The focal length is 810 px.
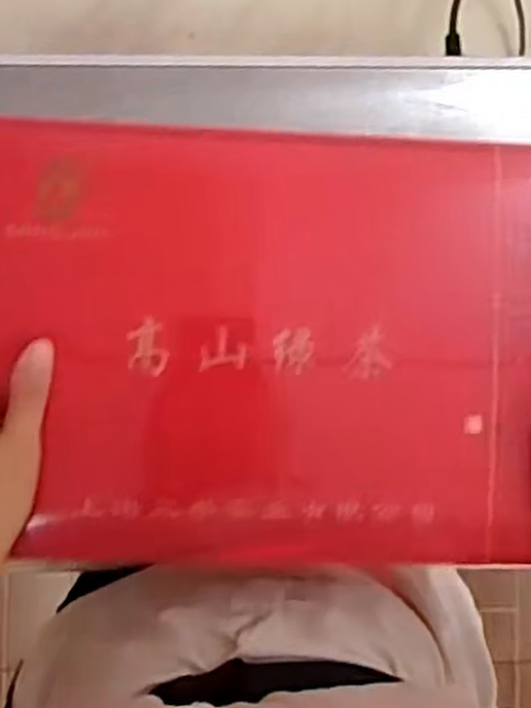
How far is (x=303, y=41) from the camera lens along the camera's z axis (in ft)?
2.24

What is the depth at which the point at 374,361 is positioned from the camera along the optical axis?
45.1 centimetres

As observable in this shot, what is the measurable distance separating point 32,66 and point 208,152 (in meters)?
0.17

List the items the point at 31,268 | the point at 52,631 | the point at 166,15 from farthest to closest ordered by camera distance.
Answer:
the point at 166,15 → the point at 52,631 → the point at 31,268

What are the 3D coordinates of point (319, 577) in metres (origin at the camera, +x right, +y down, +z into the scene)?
(0.034, 0.141, 0.524)

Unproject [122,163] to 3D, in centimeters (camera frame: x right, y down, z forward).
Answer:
(-8.0, -10.8, 44.6)

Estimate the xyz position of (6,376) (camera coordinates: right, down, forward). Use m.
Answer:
(-0.138, 0.011, 0.429)

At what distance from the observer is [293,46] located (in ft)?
2.24

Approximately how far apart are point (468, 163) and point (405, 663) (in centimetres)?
29.1

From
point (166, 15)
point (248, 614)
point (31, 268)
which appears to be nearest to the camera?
point (31, 268)

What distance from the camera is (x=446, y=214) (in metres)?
0.46

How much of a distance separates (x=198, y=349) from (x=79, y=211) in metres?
0.10

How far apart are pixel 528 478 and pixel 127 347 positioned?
0.777 feet

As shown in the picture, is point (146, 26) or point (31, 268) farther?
point (146, 26)

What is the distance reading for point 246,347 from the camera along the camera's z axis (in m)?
0.45

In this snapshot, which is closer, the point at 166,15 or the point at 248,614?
the point at 248,614

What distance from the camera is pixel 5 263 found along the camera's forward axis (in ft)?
1.42

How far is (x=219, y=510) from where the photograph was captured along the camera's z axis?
1.461 ft

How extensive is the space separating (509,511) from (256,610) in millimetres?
158

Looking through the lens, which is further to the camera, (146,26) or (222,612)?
(146,26)

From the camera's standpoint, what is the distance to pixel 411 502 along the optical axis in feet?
1.50

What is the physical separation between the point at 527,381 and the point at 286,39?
383 mm

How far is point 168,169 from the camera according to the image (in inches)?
17.71
